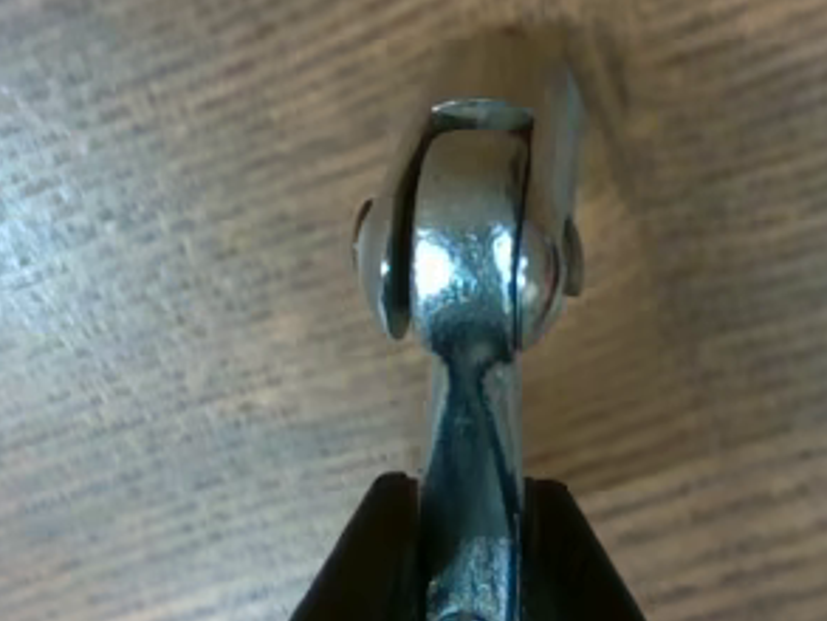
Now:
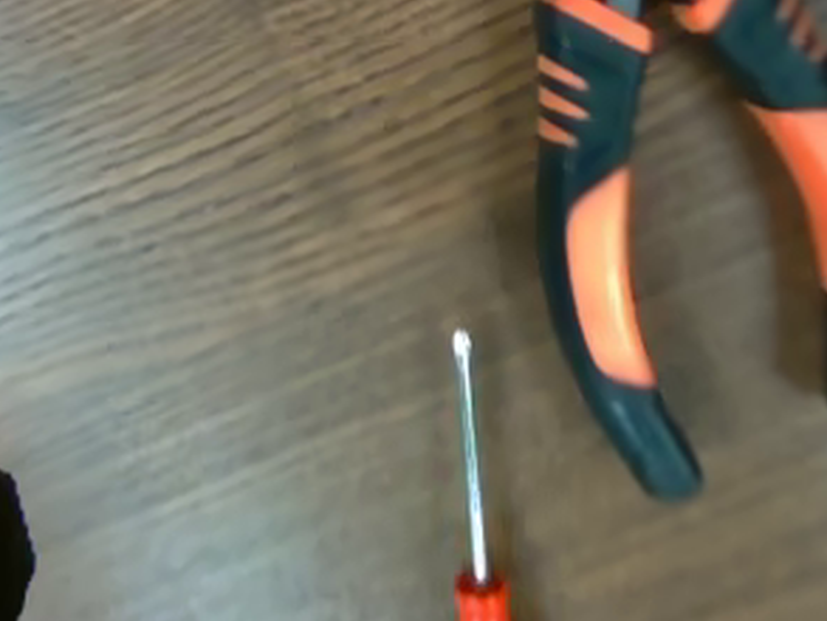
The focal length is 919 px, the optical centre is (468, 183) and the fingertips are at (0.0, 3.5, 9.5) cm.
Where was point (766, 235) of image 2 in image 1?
out of view
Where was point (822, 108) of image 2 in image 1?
out of view
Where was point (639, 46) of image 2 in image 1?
out of view
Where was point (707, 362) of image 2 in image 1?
out of view
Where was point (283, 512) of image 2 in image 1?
out of view
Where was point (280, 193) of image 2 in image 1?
[678, 586]
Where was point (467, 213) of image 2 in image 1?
out of view
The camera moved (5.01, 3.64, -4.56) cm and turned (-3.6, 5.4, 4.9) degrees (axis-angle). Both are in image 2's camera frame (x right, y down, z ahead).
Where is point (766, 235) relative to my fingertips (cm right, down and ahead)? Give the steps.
Match in image 1: out of view, so can't triangulate
Estimated depth: about 16.1 cm
Right of the camera = (x - centre x) * depth / focal length = (766 - 468) * 16.1 / 919 = 5.2 cm
Down from the camera = (y - centre y) * depth / focal length = (235 - 183) * 16.1 / 919 = 0.9 cm
Offset = (right, down, depth) - fingertips = (5.2, 0.9, 16.1) - (0.0, 3.5, 9.5) = (5.2, -2.6, 6.6) cm
Between the fingers? no
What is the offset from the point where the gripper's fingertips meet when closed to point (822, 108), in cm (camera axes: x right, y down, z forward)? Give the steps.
Match in image 1: out of view, so can't triangulate
Estimated depth: about 13.8 cm
Right of the camera = (x - centre x) * depth / focal length = (822 - 468) * 13.8 / 919 = 5.3 cm
Down from the camera = (y - centre y) * depth / focal length = (108 - 183) * 13.8 / 919 = -1.1 cm
Offset = (right, down, depth) - fingertips = (5.3, -1.1, 13.8) - (0.0, 3.5, 9.5) = (5.3, -4.6, 4.3) cm
Between the fingers? no
